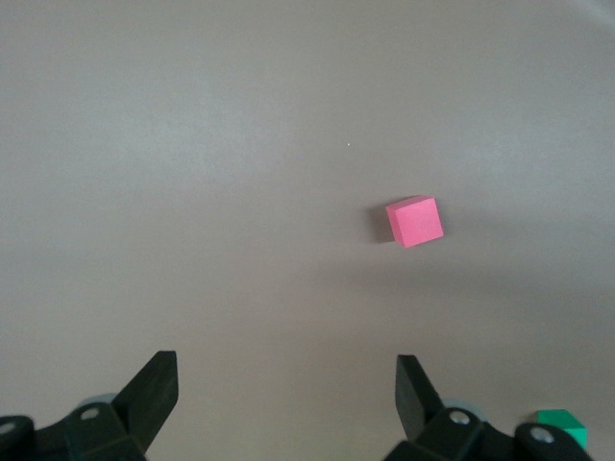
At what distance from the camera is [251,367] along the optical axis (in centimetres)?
63.7

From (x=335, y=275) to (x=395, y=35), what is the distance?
0.380m

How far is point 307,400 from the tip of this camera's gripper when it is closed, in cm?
53.4

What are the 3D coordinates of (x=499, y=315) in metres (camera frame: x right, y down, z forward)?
(0.320, 0.137, 0.627)

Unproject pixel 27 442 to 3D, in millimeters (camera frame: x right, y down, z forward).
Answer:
(-74, 55, 97)

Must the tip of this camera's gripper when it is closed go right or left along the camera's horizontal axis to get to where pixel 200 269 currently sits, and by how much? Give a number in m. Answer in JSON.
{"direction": "left", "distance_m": 0.169}

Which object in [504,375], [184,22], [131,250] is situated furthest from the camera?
[504,375]

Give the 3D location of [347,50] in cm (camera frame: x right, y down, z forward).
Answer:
(5.5, -27.7, 55.7)

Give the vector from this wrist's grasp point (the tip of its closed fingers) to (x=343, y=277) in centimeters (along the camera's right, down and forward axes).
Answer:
(6.4, 0.7, 44.8)

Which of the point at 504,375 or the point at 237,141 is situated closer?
the point at 237,141

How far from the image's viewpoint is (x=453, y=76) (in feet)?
1.854

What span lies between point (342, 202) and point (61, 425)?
514mm

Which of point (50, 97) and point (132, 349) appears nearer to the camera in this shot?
point (50, 97)

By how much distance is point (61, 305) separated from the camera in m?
0.614

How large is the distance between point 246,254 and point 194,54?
31.5 cm

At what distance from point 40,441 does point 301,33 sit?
0.579m

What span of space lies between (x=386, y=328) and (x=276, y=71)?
0.449 meters

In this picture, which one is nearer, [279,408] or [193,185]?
[193,185]

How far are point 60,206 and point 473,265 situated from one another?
674 millimetres

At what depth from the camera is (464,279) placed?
0.616 meters

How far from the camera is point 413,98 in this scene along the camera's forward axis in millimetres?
570

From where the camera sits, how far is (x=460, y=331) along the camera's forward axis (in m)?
0.631

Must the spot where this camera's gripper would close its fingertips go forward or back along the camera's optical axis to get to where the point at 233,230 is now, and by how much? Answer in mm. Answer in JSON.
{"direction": "forward", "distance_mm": 433}

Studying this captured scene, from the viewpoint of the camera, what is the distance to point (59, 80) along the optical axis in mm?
557

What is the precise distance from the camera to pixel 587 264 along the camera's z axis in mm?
615

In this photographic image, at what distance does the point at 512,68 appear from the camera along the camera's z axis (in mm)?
564

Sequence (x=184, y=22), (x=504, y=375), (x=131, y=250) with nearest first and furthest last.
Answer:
(x=184, y=22), (x=131, y=250), (x=504, y=375)
